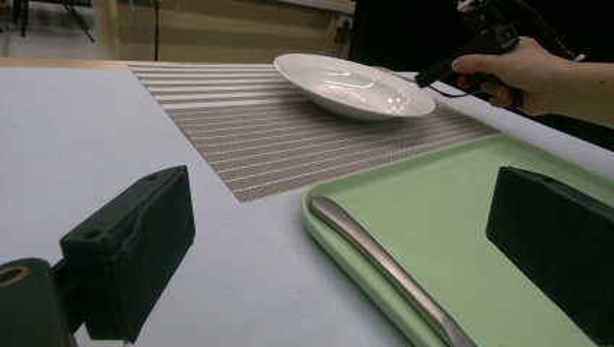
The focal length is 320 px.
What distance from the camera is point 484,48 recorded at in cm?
41.3

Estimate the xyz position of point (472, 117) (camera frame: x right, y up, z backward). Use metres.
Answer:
(0.276, 0.093, -0.520)

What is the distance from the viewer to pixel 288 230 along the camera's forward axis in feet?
0.658

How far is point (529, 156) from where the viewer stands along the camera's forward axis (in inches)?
15.97

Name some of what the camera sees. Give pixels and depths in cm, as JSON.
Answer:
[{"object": "white deep plate", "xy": [355, 87], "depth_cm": 47.4}, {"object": "green tray", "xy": [449, 210], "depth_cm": 25.6}, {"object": "table knife", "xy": [384, 266], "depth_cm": 17.9}]

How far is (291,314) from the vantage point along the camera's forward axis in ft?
0.499

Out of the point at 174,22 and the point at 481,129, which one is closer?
the point at 481,129

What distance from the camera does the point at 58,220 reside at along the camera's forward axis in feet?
0.555

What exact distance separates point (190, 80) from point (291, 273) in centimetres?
30.2

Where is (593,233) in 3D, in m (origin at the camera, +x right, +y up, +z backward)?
(0.064, -0.013, -0.070)

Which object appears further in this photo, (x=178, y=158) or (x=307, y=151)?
(x=307, y=151)

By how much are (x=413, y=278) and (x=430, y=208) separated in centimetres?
9.2

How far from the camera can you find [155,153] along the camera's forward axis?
0.784 feet

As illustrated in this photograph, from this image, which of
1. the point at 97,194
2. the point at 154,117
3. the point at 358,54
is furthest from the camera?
the point at 358,54

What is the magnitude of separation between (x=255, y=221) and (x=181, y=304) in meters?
0.068

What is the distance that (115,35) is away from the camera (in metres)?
1.311

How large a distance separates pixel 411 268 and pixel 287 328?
8.8 centimetres

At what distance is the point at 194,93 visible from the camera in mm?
351
